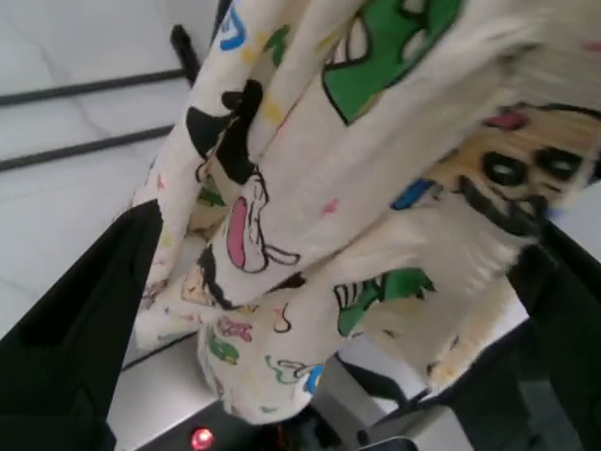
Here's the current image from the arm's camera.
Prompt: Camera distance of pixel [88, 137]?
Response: 90.0 centimetres

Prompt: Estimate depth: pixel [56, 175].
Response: 84.7 centimetres

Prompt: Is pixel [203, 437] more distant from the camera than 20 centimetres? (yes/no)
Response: yes

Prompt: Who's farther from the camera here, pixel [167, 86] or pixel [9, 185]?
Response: pixel [167, 86]

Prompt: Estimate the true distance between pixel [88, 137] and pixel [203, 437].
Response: 66.7 centimetres

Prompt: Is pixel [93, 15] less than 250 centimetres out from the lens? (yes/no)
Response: yes

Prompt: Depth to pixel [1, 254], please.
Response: 76.3 centimetres

